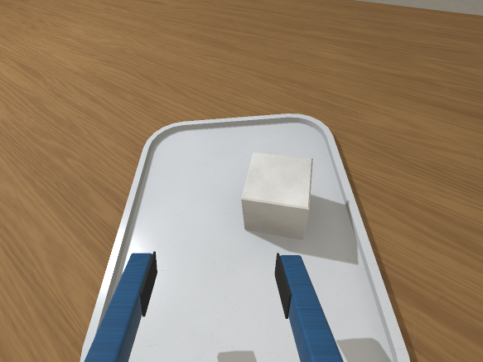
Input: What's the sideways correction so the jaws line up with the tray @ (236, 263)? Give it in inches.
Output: 0.6 inches to the right.
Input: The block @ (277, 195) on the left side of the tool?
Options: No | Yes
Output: No
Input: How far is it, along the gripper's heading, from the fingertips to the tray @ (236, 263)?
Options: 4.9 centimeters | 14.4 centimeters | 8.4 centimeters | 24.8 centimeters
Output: 4.9 centimeters
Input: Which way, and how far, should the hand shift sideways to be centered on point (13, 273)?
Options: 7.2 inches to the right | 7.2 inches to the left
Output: 7.2 inches to the left
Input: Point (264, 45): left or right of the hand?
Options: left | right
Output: right
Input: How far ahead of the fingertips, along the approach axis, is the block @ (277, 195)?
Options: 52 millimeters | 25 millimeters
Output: 52 millimeters
